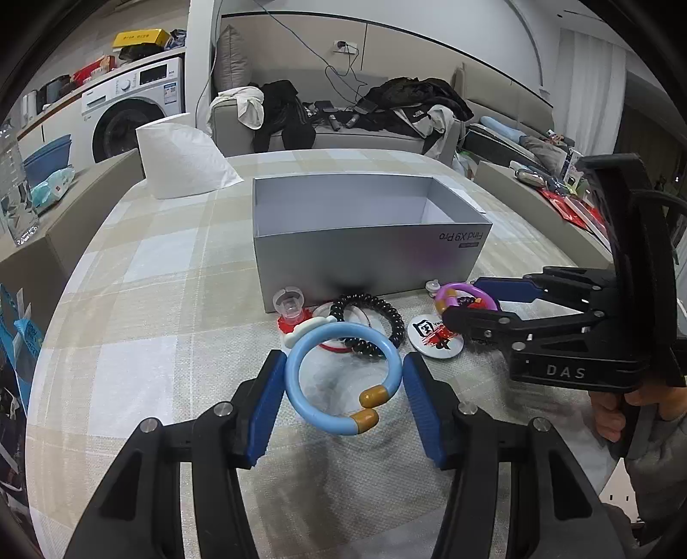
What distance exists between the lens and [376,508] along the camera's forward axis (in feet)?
0.32

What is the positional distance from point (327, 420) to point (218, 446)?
51 millimetres

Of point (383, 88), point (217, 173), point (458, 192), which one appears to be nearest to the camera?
point (217, 173)

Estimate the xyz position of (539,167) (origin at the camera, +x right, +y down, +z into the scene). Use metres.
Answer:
(1.308, -0.841, 1.251)

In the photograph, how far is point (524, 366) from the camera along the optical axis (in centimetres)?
9.9

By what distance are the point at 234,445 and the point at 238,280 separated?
0.16m

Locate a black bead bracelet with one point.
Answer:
[372,320]

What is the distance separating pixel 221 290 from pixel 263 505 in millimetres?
156

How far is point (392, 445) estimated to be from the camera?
12.4cm

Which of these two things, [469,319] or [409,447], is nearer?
[409,447]

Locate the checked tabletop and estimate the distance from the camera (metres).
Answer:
[150,310], 0.170 metres

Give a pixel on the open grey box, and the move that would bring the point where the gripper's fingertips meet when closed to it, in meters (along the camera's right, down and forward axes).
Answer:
(365, 254), offset (0.015, -0.060, 0.038)

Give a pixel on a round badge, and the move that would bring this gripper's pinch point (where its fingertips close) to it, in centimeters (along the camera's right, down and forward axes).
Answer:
(434, 336), offset (6.3, -0.6, 4.3)

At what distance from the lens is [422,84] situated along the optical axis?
45.03 inches

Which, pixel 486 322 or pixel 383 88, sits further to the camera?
pixel 383 88

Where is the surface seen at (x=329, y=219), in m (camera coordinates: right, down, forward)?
(-0.013, -0.071, 0.248)

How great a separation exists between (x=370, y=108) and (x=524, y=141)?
4.297ft

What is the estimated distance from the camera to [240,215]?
0.28 metres

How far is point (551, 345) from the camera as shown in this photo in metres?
0.10

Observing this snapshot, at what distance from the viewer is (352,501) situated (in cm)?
10.0

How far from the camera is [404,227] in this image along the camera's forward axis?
16.3 cm

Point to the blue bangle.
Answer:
(339, 374)
